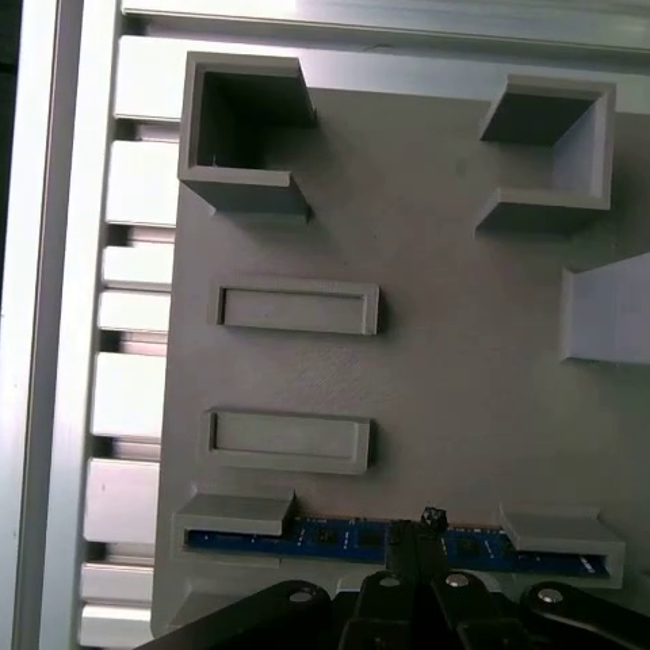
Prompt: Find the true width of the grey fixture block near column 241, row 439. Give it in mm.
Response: 19 mm

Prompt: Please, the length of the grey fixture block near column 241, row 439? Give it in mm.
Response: 56 mm

